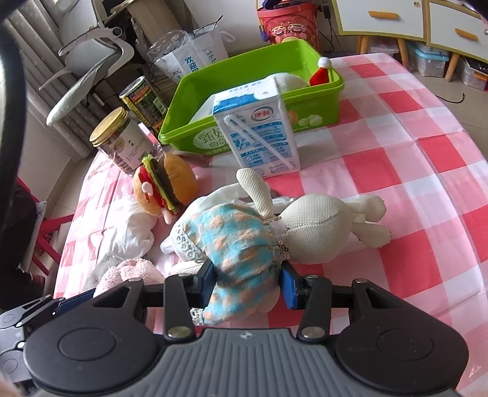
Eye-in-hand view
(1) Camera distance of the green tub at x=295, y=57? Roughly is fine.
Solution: ~35 centimetres.
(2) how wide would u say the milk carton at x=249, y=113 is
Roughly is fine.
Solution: ~6 centimetres.
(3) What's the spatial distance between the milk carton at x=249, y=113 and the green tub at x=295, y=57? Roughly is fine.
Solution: ~28 centimetres.
